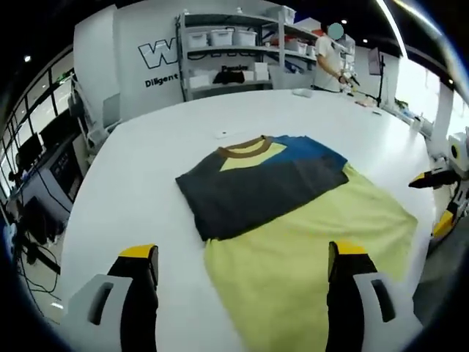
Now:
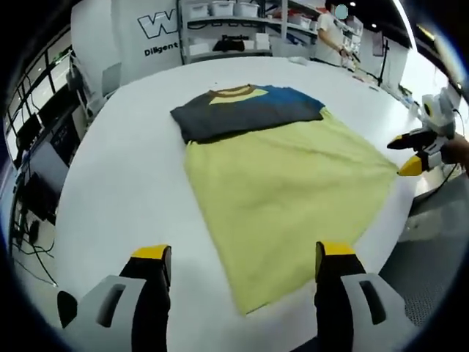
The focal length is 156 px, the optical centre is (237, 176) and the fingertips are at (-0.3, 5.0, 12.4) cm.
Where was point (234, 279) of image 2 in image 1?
out of view
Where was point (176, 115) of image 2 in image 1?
[185, 190]
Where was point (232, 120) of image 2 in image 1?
[253, 201]
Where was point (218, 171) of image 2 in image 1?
[249, 281]
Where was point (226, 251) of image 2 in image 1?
out of view
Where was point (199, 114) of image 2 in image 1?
[212, 189]
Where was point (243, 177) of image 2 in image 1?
[278, 285]
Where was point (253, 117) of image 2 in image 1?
[276, 194]
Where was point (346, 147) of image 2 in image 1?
[372, 215]
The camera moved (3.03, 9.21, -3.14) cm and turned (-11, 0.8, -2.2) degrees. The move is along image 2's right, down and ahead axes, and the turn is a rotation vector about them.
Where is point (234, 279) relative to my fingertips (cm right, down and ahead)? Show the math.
Same point in image 1: out of view, so can't triangulate
Estimated depth ≈ 12.0 cm
Right of the camera ≈ -0.3 cm
Down from the camera ≈ 9.4 cm
Offset = (right, down, depth) - fingertips = (-0.3, 9.4, 12.0) - (-0.3, 5.0, 12.4) = (0.0, 4.4, -0.4) cm
Is that point where the fingertips would close? no
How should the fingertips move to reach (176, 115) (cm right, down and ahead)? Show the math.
Same point in image 1: (185, 190)
Lens distortion: too large to triangulate
Estimated depth ≈ 28.8 cm
Right of the camera ≈ -12.6 cm
Down from the camera ≈ -12.5 cm
Offset = (right, down, depth) - fingertips = (-12.6, -12.5, 28.8) - (-0.3, 5.0, 12.4) = (-12.3, -17.5, 16.4) cm
Is that point where the fingertips would close? no
